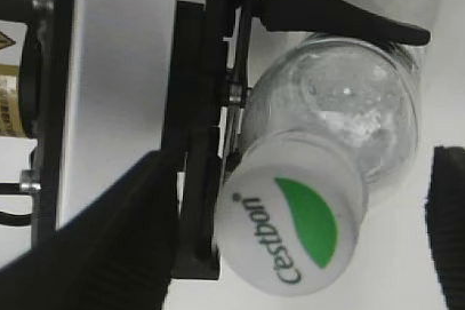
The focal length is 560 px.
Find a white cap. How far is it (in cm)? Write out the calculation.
Position in the image: (290, 207)
Edges: (260, 288), (320, 139)
Apparent size = sqrt((320 - 260)^2 + (288 - 139)^2) = 161 px
Real size ≈ 3.2 cm
Distance = focal length * real size / apparent size = 560 * 3.2 / 161 = 11.1 cm
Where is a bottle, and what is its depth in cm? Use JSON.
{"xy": [328, 138], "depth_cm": 12.2}
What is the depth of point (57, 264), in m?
0.08
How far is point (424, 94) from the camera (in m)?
0.28
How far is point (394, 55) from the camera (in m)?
0.19
